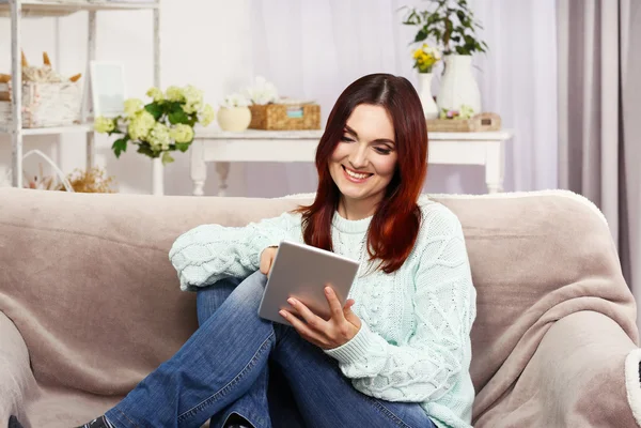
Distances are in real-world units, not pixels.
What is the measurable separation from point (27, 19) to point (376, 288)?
9.01 feet

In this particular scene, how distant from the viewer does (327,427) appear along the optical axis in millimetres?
1624

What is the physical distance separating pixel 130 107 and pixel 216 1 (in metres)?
1.01

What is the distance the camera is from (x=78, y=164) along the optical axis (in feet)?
13.2

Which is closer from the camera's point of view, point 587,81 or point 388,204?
point 388,204

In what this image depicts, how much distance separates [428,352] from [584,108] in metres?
2.24

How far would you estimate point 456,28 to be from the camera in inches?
146

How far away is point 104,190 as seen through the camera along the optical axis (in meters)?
3.73

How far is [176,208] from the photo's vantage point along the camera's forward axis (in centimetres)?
204

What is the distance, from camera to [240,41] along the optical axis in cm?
430

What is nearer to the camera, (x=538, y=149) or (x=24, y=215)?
(x=24, y=215)

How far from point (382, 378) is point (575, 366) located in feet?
1.10

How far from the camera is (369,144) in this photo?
5.73 ft

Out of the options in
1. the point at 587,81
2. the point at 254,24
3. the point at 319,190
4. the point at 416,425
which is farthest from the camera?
the point at 254,24

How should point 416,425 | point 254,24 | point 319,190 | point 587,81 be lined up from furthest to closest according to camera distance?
point 254,24, point 587,81, point 319,190, point 416,425

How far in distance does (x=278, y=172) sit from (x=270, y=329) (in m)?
2.76

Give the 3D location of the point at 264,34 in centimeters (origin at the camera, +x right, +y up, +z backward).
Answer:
(-27, 85, -427)

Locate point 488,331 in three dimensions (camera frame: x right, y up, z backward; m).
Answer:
(0.36, -0.25, -1.91)

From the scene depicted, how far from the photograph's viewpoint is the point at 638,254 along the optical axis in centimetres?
341

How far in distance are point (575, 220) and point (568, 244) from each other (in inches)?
2.3

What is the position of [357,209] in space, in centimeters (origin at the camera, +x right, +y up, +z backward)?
(8, 1, -185)

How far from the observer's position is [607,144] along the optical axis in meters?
3.47
